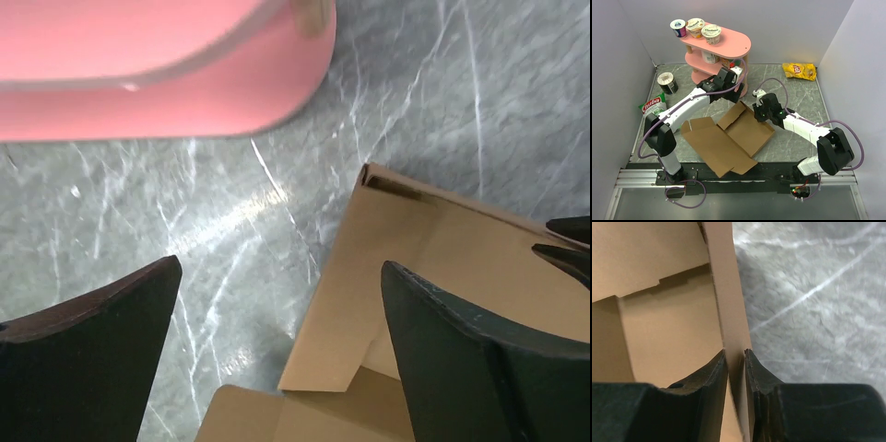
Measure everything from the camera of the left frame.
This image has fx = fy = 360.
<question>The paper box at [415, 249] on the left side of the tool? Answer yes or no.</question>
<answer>no</answer>
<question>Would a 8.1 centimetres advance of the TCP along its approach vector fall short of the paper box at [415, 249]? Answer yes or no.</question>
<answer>no</answer>
